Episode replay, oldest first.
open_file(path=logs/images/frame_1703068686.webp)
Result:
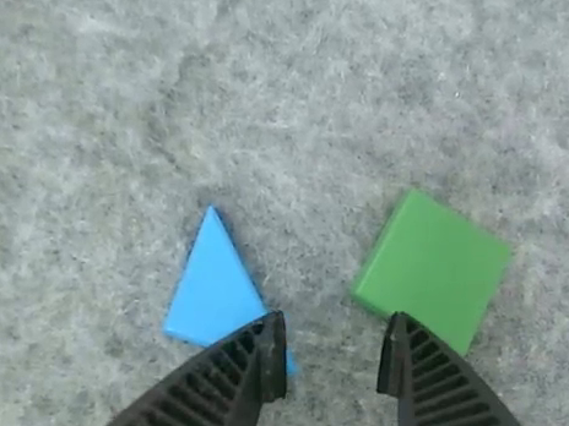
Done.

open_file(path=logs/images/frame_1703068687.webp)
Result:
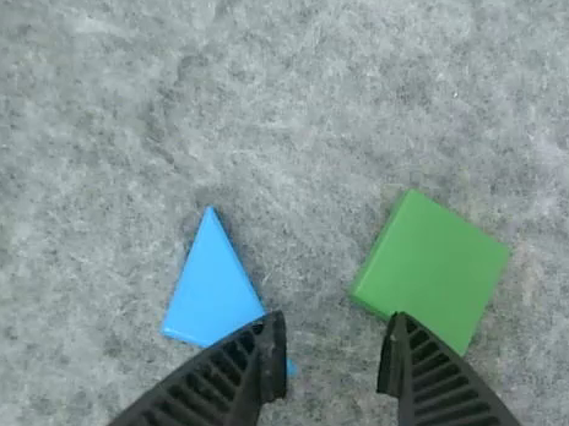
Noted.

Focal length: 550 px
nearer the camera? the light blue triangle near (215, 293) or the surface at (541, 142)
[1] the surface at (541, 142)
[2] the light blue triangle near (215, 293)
[2]

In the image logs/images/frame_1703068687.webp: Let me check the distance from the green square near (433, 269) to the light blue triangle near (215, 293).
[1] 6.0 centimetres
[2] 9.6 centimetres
[1]

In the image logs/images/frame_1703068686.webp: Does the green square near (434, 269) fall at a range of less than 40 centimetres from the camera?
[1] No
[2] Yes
[2]

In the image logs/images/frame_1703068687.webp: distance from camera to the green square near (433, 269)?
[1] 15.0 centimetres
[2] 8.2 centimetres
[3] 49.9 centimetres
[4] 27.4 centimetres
[1]

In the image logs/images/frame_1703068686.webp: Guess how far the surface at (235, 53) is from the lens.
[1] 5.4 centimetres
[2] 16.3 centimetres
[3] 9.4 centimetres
[2]

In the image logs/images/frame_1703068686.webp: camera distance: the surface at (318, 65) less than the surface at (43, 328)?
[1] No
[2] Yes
[1]

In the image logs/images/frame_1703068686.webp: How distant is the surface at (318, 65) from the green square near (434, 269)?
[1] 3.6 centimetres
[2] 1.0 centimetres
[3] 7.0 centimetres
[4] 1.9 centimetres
[3]

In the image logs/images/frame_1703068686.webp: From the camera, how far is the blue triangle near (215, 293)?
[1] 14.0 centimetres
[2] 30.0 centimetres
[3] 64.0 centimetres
[1]

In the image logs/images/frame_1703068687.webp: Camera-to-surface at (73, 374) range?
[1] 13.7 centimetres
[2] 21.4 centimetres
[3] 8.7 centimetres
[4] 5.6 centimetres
[1]

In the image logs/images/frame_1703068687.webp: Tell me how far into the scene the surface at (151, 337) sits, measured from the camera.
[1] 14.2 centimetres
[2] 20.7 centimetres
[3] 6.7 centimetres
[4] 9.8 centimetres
[1]

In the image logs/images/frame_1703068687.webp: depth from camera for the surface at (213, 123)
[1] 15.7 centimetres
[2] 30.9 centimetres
[1]

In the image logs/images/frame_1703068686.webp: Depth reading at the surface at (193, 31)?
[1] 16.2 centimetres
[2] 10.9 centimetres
[1]

